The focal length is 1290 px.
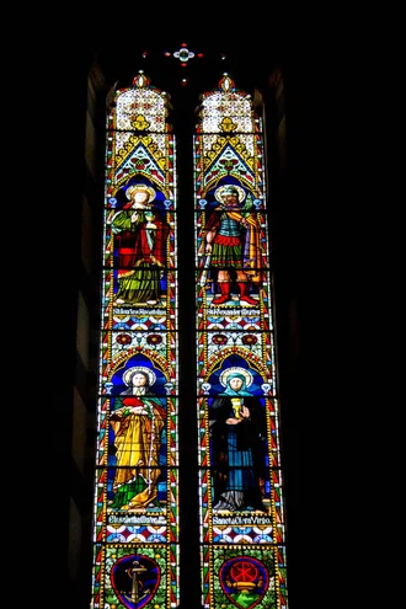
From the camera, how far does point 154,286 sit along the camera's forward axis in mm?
8157

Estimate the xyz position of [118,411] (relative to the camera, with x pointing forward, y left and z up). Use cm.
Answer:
(766, 50, -64)

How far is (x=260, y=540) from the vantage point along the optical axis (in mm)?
7303

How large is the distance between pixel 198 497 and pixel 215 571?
1.47ft

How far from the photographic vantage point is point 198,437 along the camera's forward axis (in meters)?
7.58

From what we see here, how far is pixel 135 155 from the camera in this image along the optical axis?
871 cm

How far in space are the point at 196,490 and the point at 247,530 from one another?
1.23 feet

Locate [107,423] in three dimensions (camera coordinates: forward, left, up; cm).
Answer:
(761, 56, -70)

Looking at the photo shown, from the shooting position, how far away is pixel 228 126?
8895 millimetres

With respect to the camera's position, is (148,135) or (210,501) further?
(148,135)

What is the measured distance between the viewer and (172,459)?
7502 mm

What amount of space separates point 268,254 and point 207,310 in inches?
24.3

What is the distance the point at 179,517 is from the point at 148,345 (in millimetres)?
1141

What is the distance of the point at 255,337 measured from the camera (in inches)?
315

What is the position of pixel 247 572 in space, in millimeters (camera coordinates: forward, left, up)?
(7182, -251, -1496)

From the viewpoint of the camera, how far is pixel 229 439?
7590mm

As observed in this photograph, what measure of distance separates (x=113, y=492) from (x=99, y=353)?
0.90 metres

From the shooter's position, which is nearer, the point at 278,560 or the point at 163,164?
the point at 278,560

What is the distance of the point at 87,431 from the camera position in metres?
7.55

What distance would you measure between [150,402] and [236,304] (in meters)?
0.88
